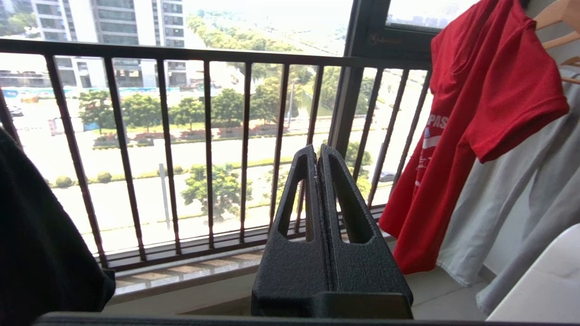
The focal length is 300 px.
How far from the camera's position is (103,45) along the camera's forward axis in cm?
77.1

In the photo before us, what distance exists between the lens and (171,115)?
0.939m

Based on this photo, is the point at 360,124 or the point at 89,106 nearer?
the point at 89,106

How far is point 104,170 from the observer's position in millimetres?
969

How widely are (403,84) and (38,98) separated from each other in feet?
3.956

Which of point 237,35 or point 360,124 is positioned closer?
point 237,35

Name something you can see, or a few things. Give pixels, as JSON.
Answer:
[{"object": "garment", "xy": [475, 113]}]

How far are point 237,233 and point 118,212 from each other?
46.3 cm

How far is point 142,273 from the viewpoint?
3.851 ft

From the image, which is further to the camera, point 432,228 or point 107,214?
point 107,214

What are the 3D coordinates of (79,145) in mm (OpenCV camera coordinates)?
(-638, -63, 901)

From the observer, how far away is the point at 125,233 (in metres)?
1.120

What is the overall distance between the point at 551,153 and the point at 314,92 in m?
0.718

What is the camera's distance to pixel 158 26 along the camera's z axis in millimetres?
783

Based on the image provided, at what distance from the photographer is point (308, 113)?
109.8 centimetres

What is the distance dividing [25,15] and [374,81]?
1.037 metres

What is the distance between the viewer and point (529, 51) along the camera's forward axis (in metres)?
0.535

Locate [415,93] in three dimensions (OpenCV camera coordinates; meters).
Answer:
(0.522, -0.300, 1.214)
